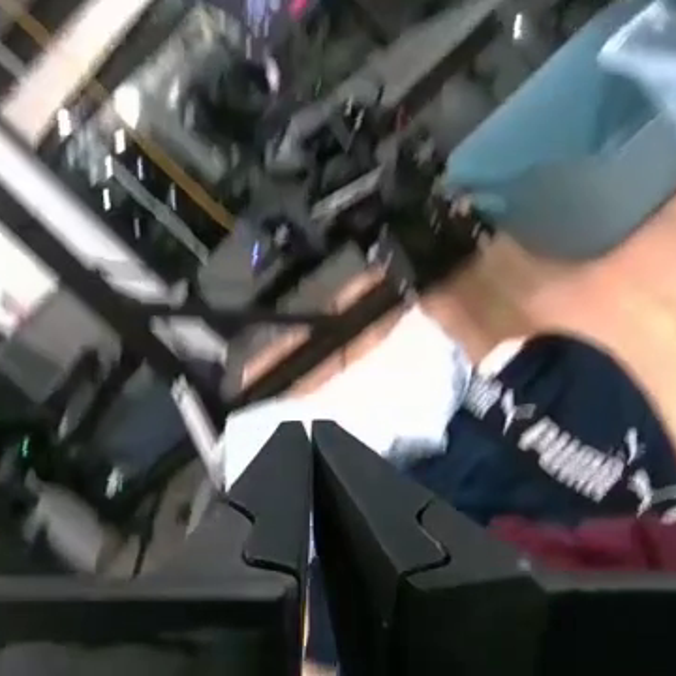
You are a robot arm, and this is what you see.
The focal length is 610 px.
What's the approach-axis offset to the cloth at x=607, y=543 from the fingertips, in centimetres? Reply in plain English.
15.0 centimeters from the fingertips.
vertical distance from gripper axis to the cloth at x=607, y=543 (end-effector frame), in centimetres? Reply in plain English.
It's 14.6 centimeters down.
How far must the arm move sideways so the gripper is aligned with the cloth at x=607, y=543, in centimetres? Reply in plain English.
16.3 centimeters right, approximately.
